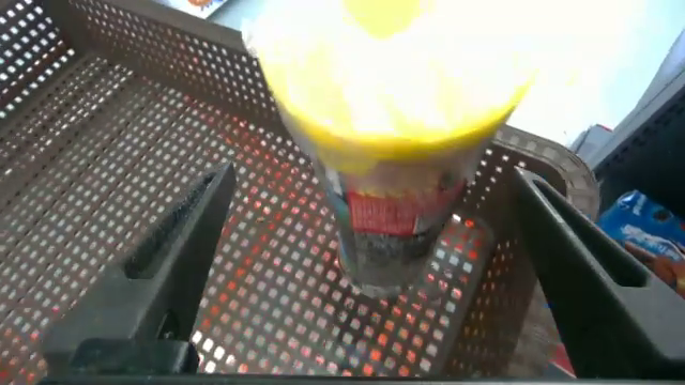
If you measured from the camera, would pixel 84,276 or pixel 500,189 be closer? pixel 500,189
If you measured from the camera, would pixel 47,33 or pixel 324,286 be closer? pixel 324,286
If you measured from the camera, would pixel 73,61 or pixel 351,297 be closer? pixel 351,297
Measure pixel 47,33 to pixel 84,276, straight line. 27.4 cm
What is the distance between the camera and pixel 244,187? 31.9 cm
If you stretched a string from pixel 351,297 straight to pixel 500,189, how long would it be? 13.9 cm
